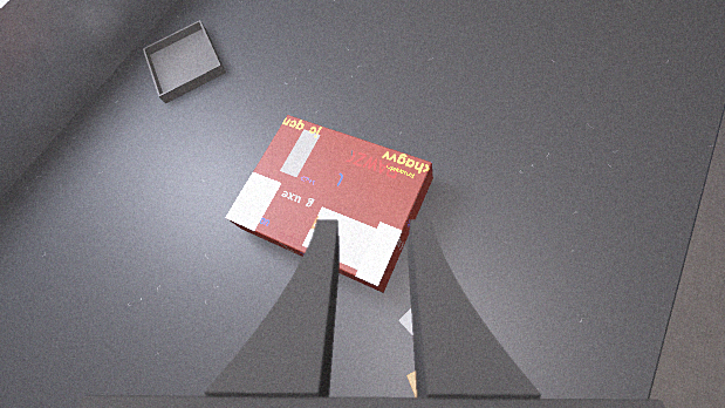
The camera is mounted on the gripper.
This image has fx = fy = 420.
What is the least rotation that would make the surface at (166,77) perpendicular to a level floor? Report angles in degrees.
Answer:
90 deg
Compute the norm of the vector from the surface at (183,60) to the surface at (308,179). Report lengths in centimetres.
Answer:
29.1 centimeters
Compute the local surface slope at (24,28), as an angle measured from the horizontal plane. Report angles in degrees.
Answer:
90 deg
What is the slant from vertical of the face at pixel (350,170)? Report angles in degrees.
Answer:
90 deg
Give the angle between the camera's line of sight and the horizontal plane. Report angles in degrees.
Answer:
66 deg
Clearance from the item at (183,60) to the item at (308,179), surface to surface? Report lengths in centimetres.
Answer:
14.7 centimeters
